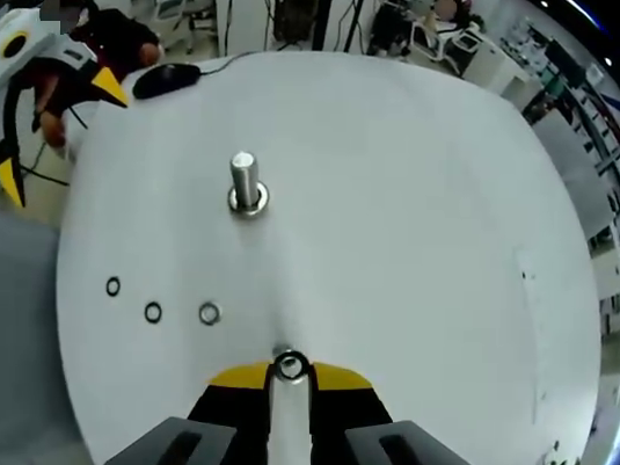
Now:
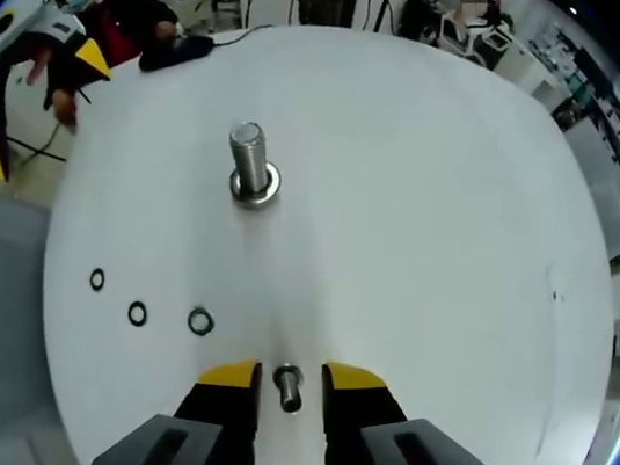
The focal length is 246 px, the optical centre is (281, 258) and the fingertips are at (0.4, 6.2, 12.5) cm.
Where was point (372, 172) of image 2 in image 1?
[345, 182]
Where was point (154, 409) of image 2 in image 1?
[168, 411]
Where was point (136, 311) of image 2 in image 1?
[151, 310]
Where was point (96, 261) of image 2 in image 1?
[111, 270]
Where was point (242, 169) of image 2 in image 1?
[239, 188]
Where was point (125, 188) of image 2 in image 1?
[134, 206]
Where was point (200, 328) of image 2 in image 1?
[209, 319]
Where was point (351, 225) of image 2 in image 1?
[329, 229]
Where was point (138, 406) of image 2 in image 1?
[156, 400]
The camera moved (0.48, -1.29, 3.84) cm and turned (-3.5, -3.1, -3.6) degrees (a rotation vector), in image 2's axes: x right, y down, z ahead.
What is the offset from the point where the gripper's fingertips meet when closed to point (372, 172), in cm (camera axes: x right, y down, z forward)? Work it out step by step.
Match in image 1: (345, 182)
Lens distortion: small
Corrected for the turn = (345, 182) rotated by (3.5, 3.1, 3.6) degrees = (366, 169)
Shift in x = 366 − 372 = -6 px, too small to triangulate
Estimated depth ≈ 18.9 cm
Right of the camera ≈ 7.7 cm
Down from the camera ≈ -7.3 cm
From the fingertips = (right, down, depth) − fingertips = (7.7, -7.3, 18.9) − (0.4, 6.2, 12.5) = (7.3, -13.5, 6.4) cm
Between the fingers? no
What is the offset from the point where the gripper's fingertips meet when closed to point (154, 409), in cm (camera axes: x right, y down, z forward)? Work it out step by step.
Match in image 1: (168, 411)
Lens distortion: too large to triangulate
Estimated depth ≈ 14.1 cm
Right of the camera ≈ -9.5 cm
Down from the camera ≈ 11.4 cm
From the fingertips = (right, down, depth) − fingertips = (-9.5, 11.4, 14.1) − (0.4, 6.2, 12.5) = (-9.9, 5.2, 1.6) cm
Between the fingers? no
